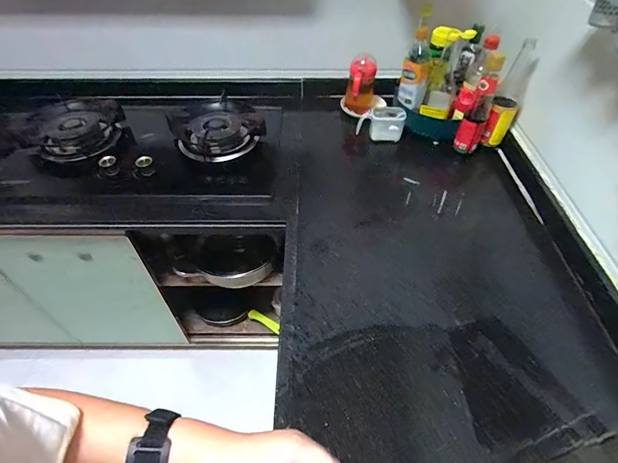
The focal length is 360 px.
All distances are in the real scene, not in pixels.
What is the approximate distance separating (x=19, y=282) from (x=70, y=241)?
307 millimetres

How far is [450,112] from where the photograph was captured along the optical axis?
1011 mm

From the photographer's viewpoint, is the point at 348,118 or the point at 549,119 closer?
the point at 549,119

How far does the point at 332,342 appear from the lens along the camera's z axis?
63.6 centimetres

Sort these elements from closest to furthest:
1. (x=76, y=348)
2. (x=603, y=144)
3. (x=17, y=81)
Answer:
(x=603, y=144) → (x=17, y=81) → (x=76, y=348)

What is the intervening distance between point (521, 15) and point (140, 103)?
1173 mm

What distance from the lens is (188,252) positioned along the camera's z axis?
1.02 metres

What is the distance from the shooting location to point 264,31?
1.17 meters

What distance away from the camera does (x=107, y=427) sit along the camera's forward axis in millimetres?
338

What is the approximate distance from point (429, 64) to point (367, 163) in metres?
0.32

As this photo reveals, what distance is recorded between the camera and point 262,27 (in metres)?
1.16

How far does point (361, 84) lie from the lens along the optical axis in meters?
1.10

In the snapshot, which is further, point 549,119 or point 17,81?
point 17,81

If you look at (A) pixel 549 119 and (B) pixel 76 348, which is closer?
(A) pixel 549 119

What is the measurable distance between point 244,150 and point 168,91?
1.334ft

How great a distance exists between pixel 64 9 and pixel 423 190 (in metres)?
1.12

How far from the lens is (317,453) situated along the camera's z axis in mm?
331

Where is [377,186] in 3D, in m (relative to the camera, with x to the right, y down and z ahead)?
(0.223, -0.147, 1.174)

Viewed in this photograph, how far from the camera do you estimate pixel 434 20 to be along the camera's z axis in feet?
3.41

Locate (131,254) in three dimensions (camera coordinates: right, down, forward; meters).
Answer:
(-0.479, 0.062, 0.969)

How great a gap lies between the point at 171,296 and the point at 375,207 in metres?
0.84

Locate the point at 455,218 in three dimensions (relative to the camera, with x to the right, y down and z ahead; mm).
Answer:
(455, -40, 1122)

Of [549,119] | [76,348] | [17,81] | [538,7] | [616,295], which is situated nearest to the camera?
[616,295]
